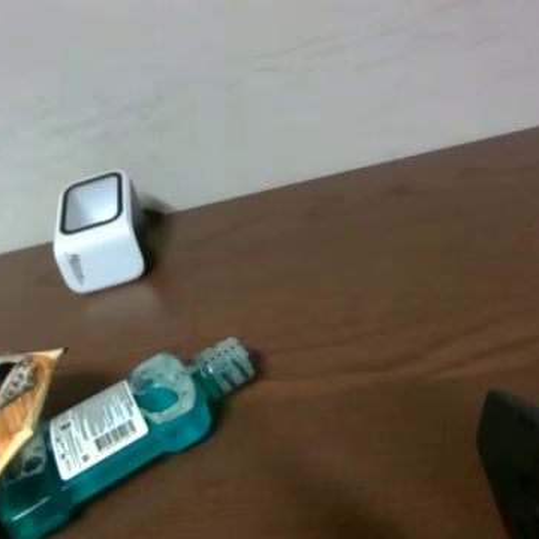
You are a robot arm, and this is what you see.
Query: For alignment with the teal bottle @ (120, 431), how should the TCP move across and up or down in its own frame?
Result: Left by 6 centimeters, down by 13 centimeters.
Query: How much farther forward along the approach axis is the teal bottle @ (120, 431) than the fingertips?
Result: 15 centimeters.
